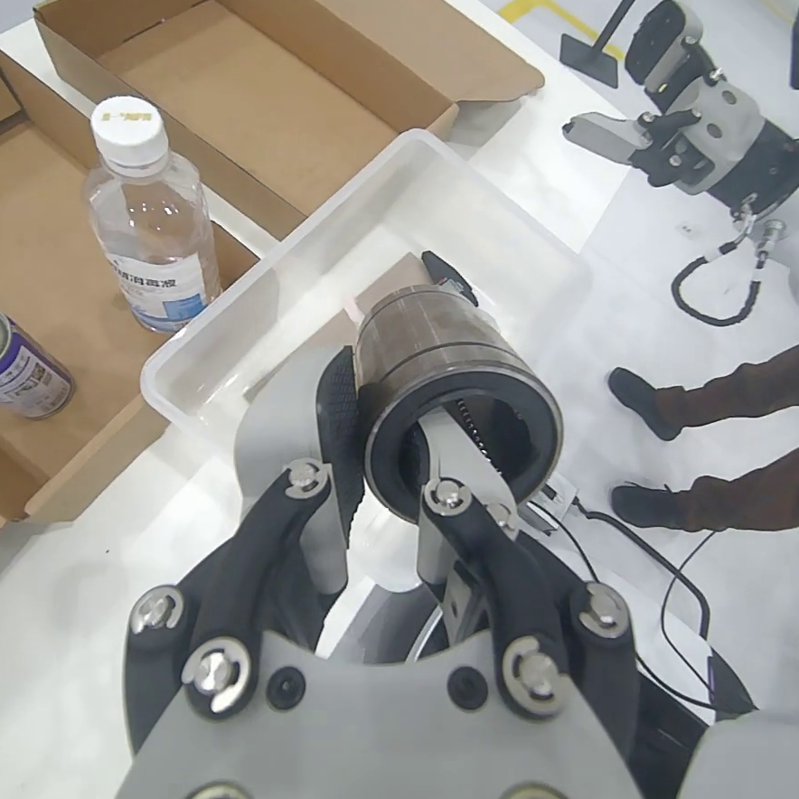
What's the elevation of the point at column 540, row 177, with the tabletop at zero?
0 millimeters
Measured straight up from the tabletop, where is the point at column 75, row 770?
0 millimeters
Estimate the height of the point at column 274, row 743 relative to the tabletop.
280 millimeters
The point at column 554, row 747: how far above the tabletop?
290 millimeters
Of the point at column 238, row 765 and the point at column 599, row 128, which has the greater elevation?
The point at column 238, row 765
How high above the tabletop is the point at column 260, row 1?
31 millimeters
